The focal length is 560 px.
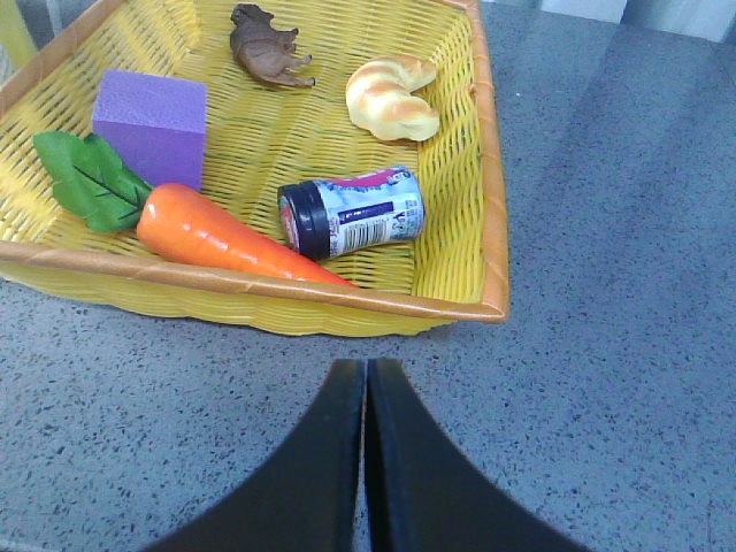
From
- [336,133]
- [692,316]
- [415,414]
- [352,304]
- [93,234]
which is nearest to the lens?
[415,414]

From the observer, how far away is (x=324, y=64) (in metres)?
0.52

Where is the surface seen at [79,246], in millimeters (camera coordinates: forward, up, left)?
(329, 9, 164)

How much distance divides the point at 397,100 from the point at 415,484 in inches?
15.14

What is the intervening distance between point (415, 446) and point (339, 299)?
16.9 centimetres

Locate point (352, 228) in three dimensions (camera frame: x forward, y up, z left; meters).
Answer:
(0.327, 0.020, 0.007)

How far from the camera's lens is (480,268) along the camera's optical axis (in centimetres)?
28.4

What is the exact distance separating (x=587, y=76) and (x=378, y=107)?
10.90 inches

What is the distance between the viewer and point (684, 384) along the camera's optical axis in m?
0.33

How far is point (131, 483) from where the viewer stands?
25.9 centimetres

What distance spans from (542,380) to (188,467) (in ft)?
0.64

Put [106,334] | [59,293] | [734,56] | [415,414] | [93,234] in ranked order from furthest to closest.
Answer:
[734,56] > [93,234] > [106,334] > [59,293] > [415,414]

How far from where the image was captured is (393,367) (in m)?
0.11

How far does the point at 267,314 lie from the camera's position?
28.3 cm

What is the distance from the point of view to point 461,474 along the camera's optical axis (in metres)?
0.07

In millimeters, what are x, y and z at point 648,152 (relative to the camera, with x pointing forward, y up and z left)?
(501, 97, -249)

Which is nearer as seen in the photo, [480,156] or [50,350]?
[50,350]

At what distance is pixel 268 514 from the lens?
2.44 inches

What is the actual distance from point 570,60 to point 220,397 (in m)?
0.51

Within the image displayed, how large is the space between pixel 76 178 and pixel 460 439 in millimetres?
245

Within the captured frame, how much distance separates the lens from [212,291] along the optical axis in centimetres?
26.0

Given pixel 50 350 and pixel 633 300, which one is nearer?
pixel 50 350
